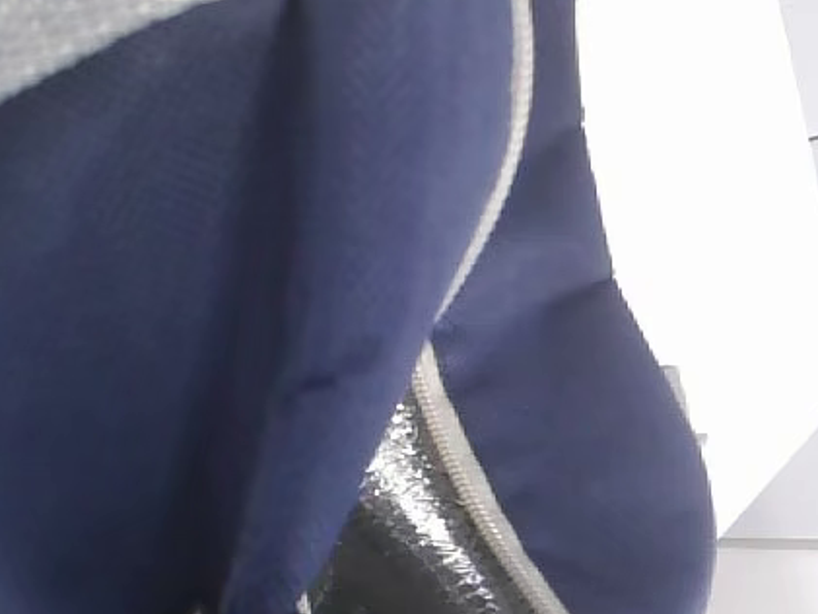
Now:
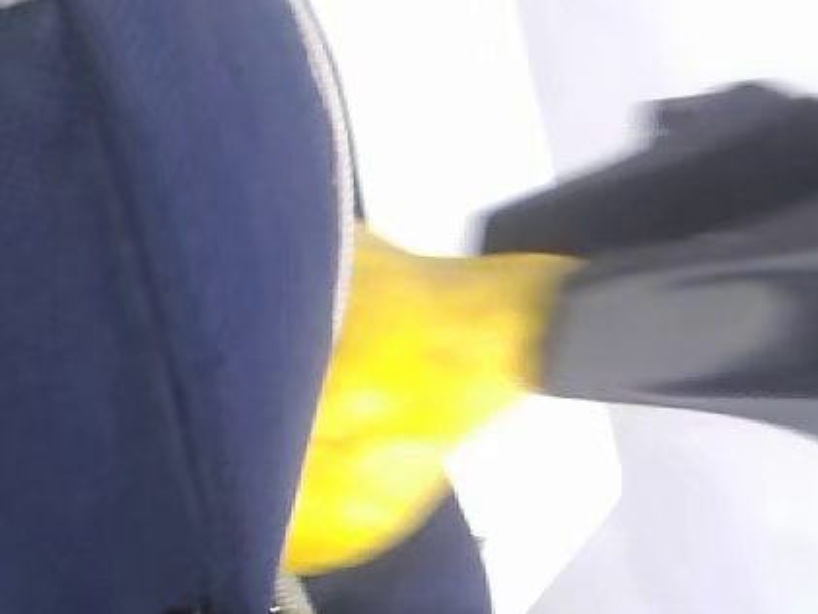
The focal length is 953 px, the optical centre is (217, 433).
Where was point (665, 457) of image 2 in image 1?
out of view
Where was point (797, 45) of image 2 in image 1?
out of view
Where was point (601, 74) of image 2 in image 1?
out of view
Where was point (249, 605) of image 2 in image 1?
moved
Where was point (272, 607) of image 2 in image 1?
moved
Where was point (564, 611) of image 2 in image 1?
[783, 513]
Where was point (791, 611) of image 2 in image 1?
out of view
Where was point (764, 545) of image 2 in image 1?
out of view
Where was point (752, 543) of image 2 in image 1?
out of view
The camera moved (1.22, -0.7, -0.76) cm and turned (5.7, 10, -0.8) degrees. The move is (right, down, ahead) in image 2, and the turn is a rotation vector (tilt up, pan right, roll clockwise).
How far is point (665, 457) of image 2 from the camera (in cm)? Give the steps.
Same point in image 1: out of view, so can't triangulate
Depth by eye ≈ 97.9 cm
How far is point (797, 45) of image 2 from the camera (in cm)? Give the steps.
Same point in image 1: out of view, so can't triangulate
Depth by eye ≈ 72.0 cm
